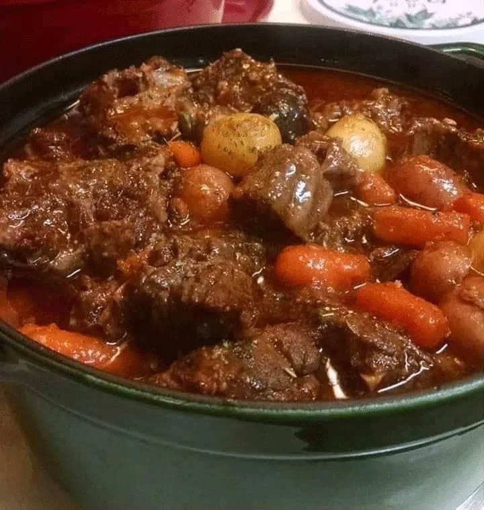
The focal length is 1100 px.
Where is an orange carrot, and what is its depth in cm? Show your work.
Location: (93, 350)
Endpoints: (20, 328), (153, 370)
Apparent size = √((153 - 20)² + (370 - 328)²) = 139 px
Actual size ≈ 6.3 cm
Distance = focal length · actual size / apparent size = 1100 · 6.3 / 139 = 49.9 cm
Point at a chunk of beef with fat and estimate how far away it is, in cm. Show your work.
Location: (253, 367)
Endpoints: (151, 379), (320, 358)
Apparent size = √((320 - 151)² + (379 - 358)²) = 170 px
Actual size ≈ 7.3 cm
Distance = focal length · actual size / apparent size = 1100 · 7.3 / 170 = 47.2 cm
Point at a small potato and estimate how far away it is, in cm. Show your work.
Location: (238, 141)
Endpoints: (202, 155), (277, 127)
Apparent size = √((277 - 202)² + (155 - 127)²) = 80 px
Actual size ≈ 4.4 cm
Distance = focal length · actual size / apparent size = 1100 · 4.4 / 80 = 60.5 cm
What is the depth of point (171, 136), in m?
0.619
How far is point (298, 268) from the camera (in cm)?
53.2
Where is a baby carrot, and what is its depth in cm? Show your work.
Location: (321, 267)
Endpoints: (275, 263), (370, 272)
Apparent size = √((370 - 275)² + (272 - 263)²) = 95 px
Actual size ≈ 4.6 cm
Distance = focal length · actual size / apparent size = 1100 · 4.6 / 95 = 53.3 cm
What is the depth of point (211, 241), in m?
0.534
